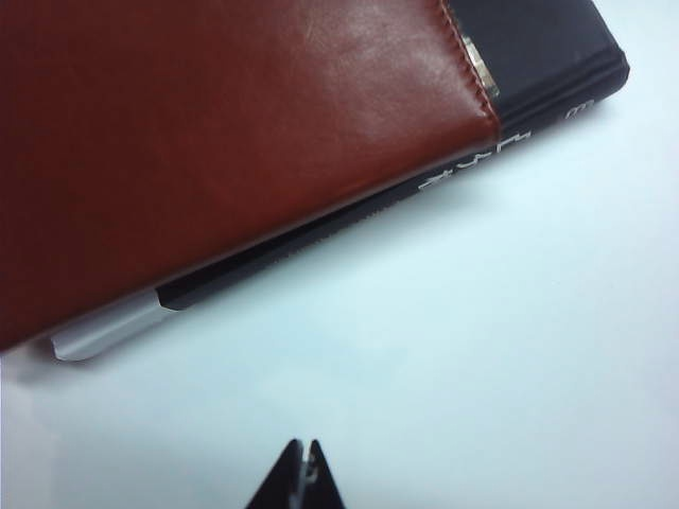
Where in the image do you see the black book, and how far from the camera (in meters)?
(541,54), 0.174 meters

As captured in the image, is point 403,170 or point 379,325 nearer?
point 403,170

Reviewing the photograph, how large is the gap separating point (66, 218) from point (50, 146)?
2.9cm

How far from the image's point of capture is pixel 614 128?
0.630 ft

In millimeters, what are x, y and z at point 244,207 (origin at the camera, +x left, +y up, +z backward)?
(36, 16, -172)

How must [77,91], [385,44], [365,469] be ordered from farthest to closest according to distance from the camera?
[365,469] > [77,91] > [385,44]

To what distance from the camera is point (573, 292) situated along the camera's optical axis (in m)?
0.193

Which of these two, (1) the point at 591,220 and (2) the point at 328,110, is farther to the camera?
(1) the point at 591,220

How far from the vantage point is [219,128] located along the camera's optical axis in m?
0.174

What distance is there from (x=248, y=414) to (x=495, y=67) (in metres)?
0.175

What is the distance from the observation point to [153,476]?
0.730ft

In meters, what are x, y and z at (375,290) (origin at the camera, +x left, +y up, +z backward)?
(-0.013, -0.016, -0.207)

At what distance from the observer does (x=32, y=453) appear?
235 mm

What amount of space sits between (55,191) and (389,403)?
0.157 m

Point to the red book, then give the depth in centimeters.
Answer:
(213, 139), 17.4 centimeters

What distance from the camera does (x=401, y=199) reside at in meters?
0.199

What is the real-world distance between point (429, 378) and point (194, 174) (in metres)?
0.123

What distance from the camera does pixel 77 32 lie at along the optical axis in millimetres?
185

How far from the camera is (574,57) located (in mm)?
172
